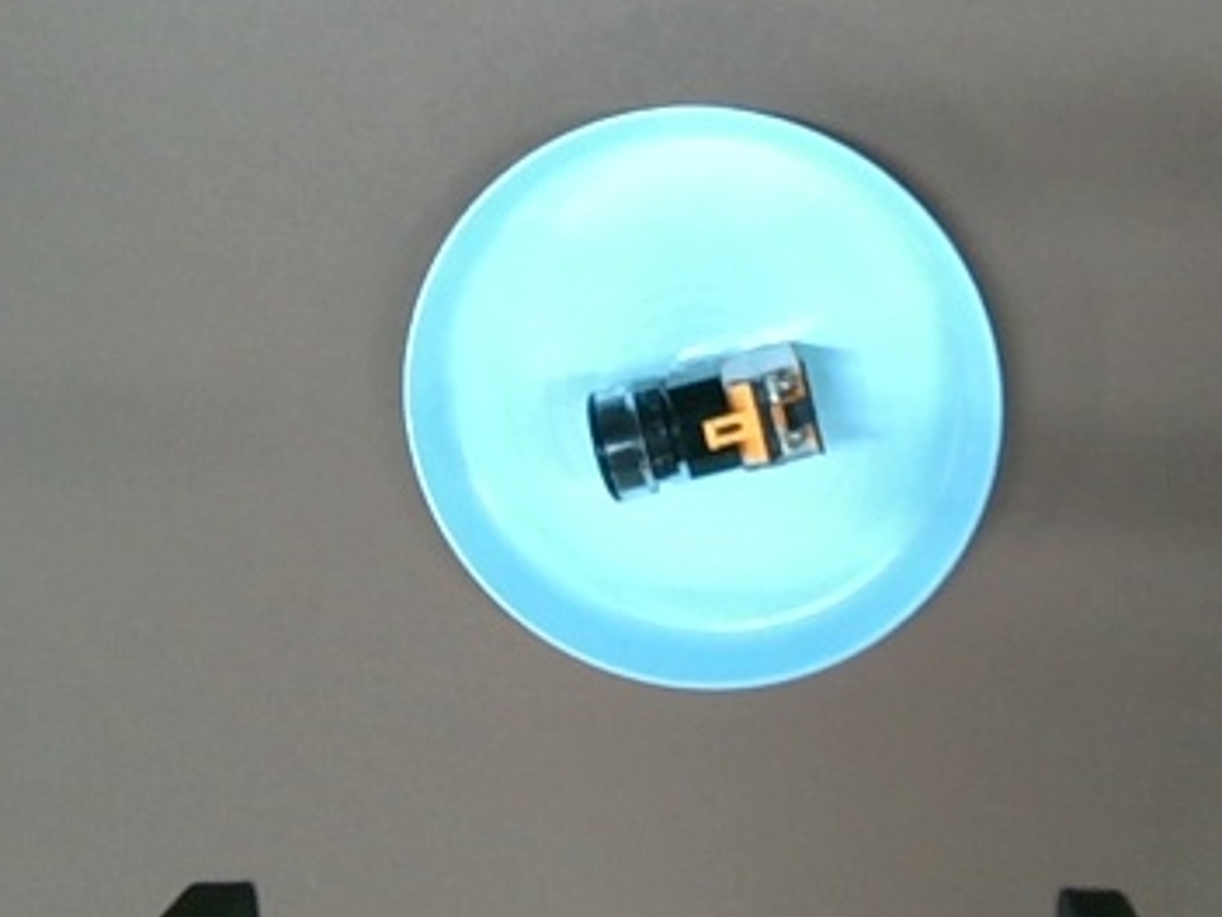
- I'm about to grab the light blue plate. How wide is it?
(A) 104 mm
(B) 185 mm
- B
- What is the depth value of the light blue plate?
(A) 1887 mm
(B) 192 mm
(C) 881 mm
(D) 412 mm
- D
